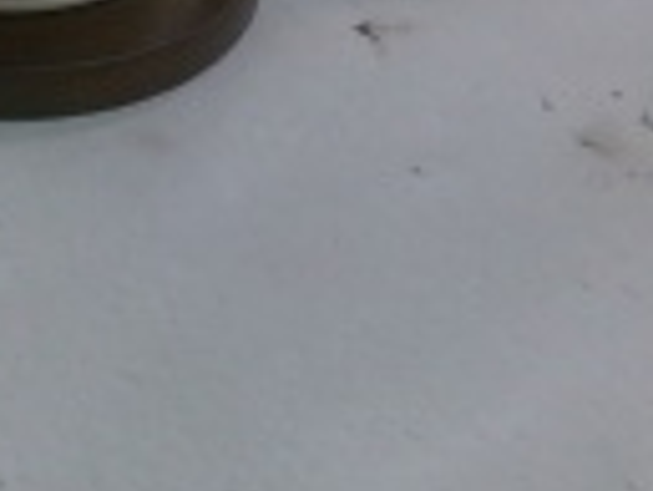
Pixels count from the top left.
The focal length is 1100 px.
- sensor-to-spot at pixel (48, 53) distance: 0.19 m
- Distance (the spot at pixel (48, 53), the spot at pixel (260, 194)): 0.04 m
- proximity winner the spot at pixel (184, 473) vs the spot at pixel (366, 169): the spot at pixel (184, 473)
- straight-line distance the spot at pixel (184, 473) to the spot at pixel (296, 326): 0.03 m
